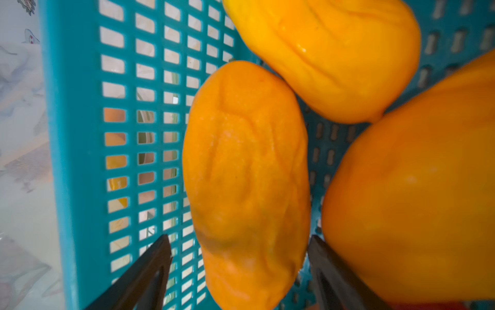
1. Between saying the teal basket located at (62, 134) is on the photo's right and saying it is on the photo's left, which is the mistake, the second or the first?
the first
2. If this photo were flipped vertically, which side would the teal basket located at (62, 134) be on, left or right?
left
